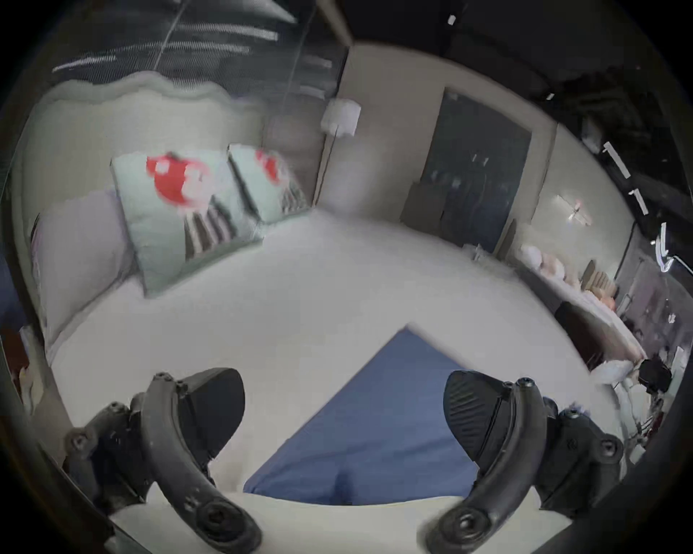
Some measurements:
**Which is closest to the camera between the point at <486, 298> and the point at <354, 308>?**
the point at <354, 308>

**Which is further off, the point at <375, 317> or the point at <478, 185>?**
the point at <478, 185>

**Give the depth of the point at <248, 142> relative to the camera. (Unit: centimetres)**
approximately 103.6 centimetres

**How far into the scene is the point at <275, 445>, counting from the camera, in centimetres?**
approximately 19.3 centimetres

